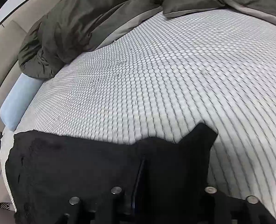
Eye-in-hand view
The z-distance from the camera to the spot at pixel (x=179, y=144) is 0.122 m.
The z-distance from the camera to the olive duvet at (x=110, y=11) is 0.368 m.
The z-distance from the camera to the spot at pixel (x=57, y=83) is 0.441 m.
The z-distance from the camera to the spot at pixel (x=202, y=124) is 0.121 m.
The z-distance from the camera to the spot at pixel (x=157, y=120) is 0.150 m.
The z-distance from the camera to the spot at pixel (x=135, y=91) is 0.196 m.
